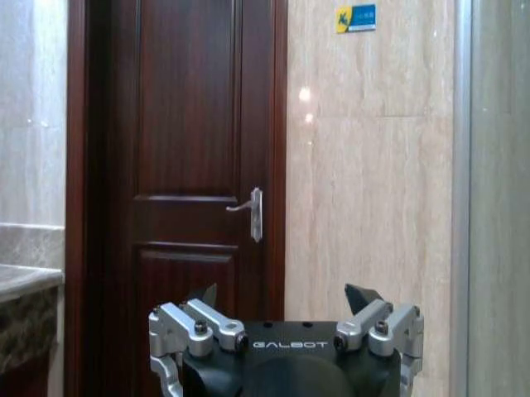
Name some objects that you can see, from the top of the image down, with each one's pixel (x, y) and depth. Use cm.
blue and yellow sign: [362, 17]; 86.2 cm
dark brown wooden door: [190, 176]; 105.6 cm
marble countertop: [16, 281]; 87.6 cm

